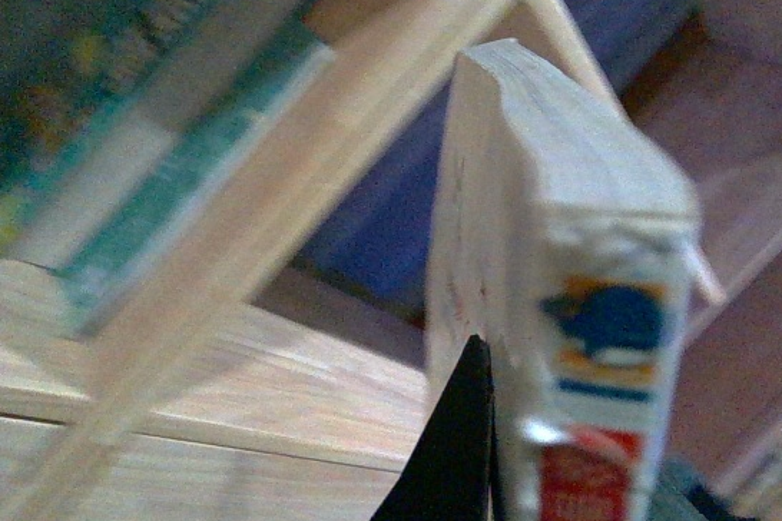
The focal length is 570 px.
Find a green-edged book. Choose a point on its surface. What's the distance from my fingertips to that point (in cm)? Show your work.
Where the fingertips would meet: pixel (508, 358), depth ≈ 10.2 cm
Green-edged book: pixel (166, 202), depth ≈ 34.4 cm
Ahead = object depth - fingertip depth = 34.4 - 10.2 = 24.2 cm
Right of the fingertips ≈ -18.5 cm
Down from the fingertips ≈ -4.3 cm
Total distance = √(ahead² + right² + down²) = √(24.2² + (-18.5)² + (-4.3)²) = 30.8 cm
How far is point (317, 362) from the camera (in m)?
0.557
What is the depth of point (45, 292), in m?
0.347
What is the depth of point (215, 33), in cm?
34.5
